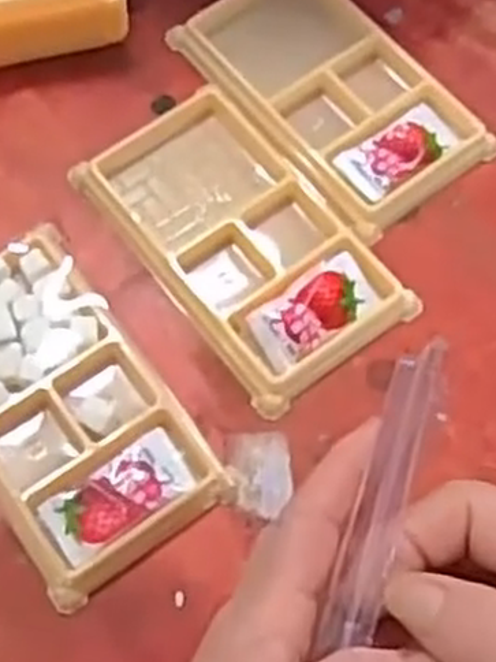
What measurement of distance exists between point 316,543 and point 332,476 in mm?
22

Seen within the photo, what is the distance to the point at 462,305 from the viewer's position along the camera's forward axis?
440 mm

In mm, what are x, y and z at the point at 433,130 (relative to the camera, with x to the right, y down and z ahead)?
(82, -89, 469)

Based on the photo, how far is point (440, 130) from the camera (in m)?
0.470

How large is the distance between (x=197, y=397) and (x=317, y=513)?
119 millimetres

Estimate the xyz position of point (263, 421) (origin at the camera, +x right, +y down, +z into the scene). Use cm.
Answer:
(0.6, 3.5, 41.3)

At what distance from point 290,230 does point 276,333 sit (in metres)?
0.058

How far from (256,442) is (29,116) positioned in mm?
180

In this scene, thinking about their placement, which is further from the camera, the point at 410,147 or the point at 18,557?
the point at 410,147

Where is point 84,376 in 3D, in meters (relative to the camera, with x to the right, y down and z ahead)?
(-0.064, 0.018, 0.408)

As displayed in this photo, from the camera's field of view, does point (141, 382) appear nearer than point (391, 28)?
Yes

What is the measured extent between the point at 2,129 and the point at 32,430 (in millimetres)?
143

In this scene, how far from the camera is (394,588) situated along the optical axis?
0.938 feet

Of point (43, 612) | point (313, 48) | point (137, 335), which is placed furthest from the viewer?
point (313, 48)

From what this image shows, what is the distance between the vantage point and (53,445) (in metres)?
0.398

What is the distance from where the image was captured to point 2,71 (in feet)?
1.542

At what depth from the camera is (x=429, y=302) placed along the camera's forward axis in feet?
1.441

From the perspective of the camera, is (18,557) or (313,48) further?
(313,48)

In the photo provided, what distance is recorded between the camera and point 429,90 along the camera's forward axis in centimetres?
46.9

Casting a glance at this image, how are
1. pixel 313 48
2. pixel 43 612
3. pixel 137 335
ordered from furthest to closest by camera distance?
pixel 313 48
pixel 137 335
pixel 43 612

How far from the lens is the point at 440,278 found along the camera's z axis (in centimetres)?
44.5

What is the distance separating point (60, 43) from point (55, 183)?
0.217ft

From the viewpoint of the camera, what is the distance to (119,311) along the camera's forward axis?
1.415ft
